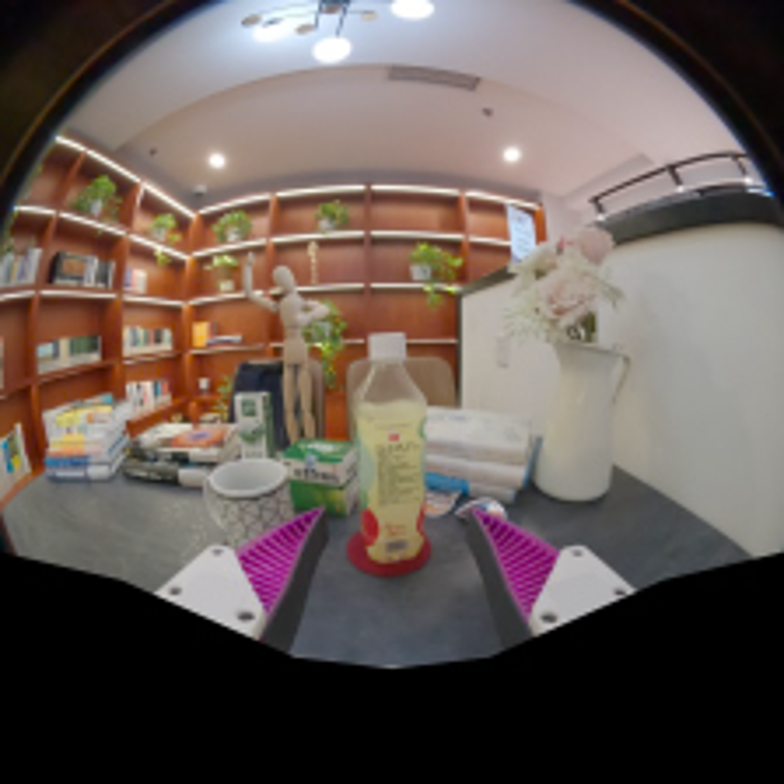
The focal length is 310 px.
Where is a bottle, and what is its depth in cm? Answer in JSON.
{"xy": [390, 411], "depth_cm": 21.7}
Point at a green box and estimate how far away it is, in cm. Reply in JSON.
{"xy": [306, 495], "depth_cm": 36.3}
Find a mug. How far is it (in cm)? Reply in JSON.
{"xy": [246, 498], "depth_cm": 22.5}
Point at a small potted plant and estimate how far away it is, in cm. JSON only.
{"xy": [232, 225], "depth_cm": 201.9}
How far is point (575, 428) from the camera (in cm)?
34.7
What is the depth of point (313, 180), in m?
2.107
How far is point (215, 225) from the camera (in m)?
2.062
